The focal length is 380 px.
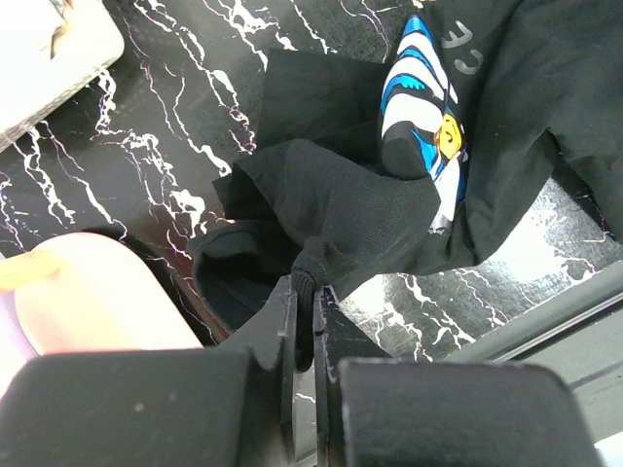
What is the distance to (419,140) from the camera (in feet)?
0.691

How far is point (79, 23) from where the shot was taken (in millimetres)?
336

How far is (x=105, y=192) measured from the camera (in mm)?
413

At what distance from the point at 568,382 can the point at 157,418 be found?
3.5 cm

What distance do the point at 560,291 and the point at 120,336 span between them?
465 mm

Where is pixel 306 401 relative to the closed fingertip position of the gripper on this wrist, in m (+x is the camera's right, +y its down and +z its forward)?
(-0.006, 0.172, 0.291)

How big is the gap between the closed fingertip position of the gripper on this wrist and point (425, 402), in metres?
0.118

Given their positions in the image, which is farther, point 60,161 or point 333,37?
point 60,161

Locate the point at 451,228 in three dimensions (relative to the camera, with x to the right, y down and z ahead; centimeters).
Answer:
(12.3, -0.8, 33.8)

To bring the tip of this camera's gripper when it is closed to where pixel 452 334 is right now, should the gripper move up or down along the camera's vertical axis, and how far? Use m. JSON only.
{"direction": "down", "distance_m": 0.082}

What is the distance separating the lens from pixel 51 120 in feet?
1.323

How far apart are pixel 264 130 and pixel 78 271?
0.833ft

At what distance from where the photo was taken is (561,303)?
0.370 m

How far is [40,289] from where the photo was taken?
40.9 cm

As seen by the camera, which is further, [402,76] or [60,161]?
[60,161]

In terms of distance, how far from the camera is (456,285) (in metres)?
0.381

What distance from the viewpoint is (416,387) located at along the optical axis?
0.114 feet

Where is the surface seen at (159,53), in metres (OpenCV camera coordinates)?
(-0.151, -0.181, 0.370)

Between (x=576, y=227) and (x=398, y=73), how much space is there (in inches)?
9.44

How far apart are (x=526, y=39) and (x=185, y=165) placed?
1.072ft

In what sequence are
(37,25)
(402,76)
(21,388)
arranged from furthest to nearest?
(37,25)
(402,76)
(21,388)

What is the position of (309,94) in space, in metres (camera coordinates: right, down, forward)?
(-0.004, -0.135, 0.358)

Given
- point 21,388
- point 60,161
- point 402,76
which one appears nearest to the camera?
point 21,388

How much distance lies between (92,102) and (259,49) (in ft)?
0.611

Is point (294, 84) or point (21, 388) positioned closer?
point (21, 388)

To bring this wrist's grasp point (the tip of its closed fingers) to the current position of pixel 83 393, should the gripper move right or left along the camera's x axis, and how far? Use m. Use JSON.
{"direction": "left", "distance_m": 0.017}

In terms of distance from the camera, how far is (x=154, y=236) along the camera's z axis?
16.41 inches
